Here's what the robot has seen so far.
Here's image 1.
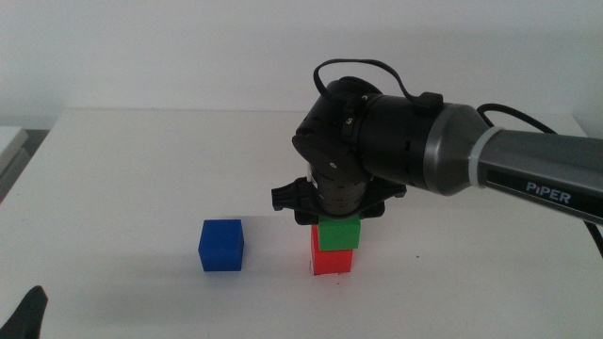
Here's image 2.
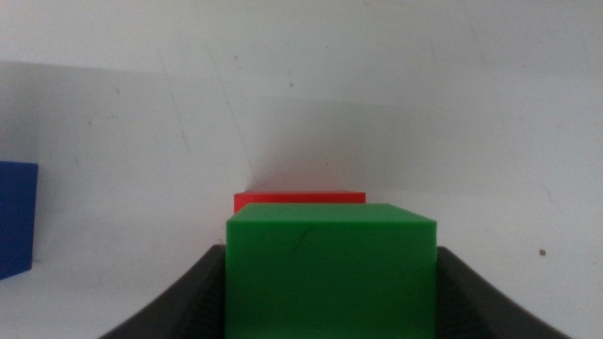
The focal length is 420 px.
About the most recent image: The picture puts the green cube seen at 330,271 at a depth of 10.6 cm.
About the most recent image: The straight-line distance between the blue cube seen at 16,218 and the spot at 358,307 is 15.7 cm.
